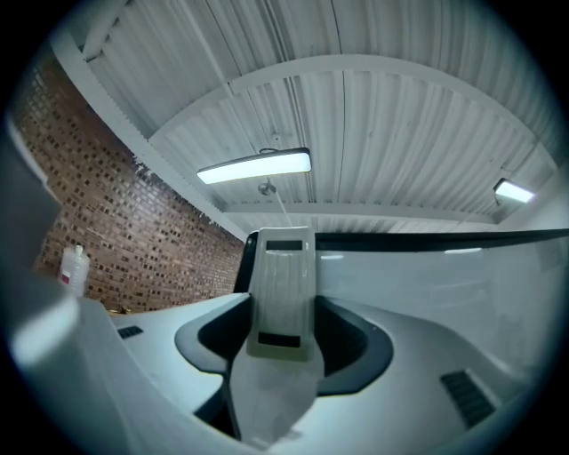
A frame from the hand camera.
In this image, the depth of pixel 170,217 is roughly 156.1 cm.
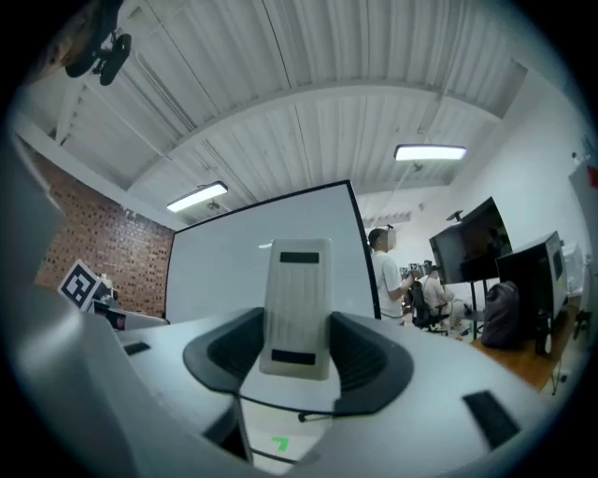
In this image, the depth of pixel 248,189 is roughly 235.8 cm.
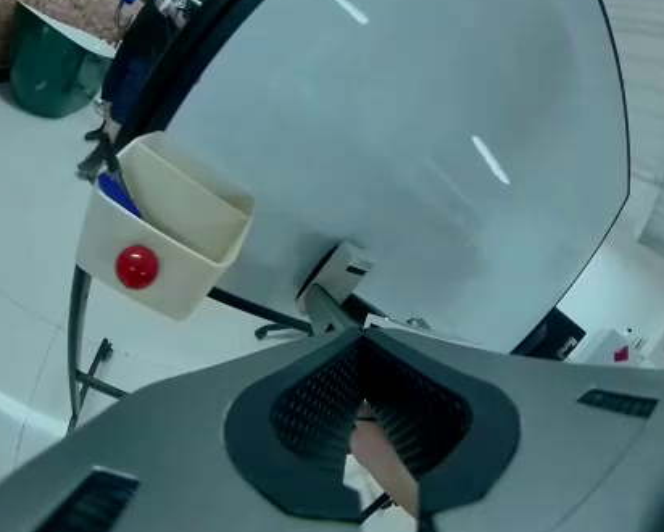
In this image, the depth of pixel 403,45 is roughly 18.4 cm.
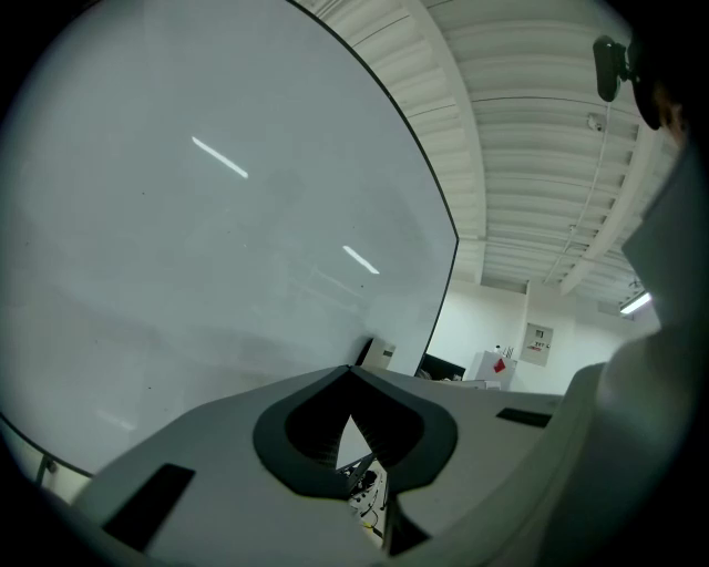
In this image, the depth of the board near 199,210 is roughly 12.6 cm.
